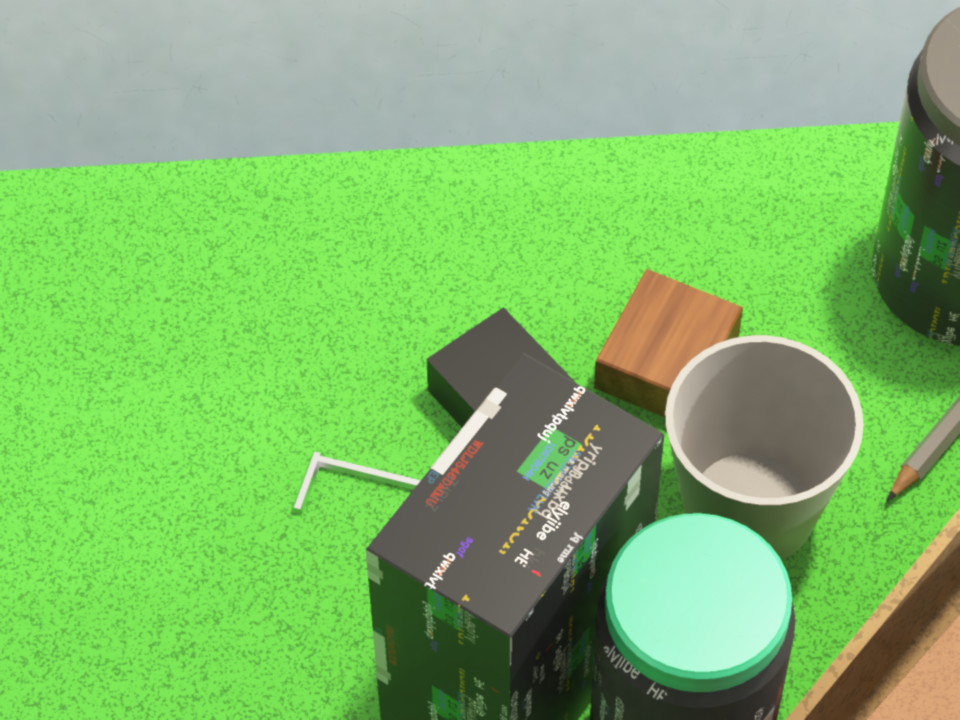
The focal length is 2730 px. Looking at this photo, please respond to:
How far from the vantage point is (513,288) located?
1.237 meters

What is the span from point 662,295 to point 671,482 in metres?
0.084

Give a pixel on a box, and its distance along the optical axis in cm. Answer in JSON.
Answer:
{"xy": [509, 554], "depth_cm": 98.3}

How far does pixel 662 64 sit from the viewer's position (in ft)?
5.370

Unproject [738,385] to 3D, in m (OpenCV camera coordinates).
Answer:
(0.109, 0.011, 1.151)

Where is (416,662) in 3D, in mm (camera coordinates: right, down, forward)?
(-24, 115, 1038)

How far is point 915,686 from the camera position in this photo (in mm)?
1014

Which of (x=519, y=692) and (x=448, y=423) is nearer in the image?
(x=519, y=692)

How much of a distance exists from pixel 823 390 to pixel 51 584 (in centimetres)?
33.5

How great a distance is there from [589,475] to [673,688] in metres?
0.083

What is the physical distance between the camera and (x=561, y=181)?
1.268m

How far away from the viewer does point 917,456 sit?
1177 millimetres

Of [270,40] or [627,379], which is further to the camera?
[270,40]

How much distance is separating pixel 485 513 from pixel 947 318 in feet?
0.976

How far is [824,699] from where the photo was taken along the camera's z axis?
41.44 inches

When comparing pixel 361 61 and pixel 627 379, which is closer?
pixel 627 379

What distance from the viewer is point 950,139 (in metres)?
1.107

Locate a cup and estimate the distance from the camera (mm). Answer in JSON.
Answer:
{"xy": [763, 435], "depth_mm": 1175}

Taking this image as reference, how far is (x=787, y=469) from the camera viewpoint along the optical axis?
118.1 centimetres
